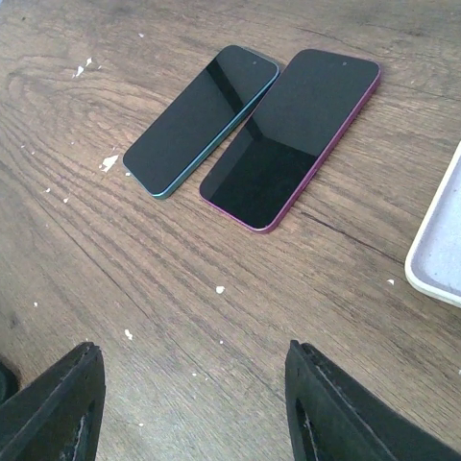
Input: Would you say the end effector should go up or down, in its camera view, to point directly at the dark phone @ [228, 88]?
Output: Camera frame says up.
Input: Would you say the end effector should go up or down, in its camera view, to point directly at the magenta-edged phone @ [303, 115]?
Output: Camera frame says up.
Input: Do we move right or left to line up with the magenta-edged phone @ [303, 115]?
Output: It's right for the magenta-edged phone @ [303, 115].
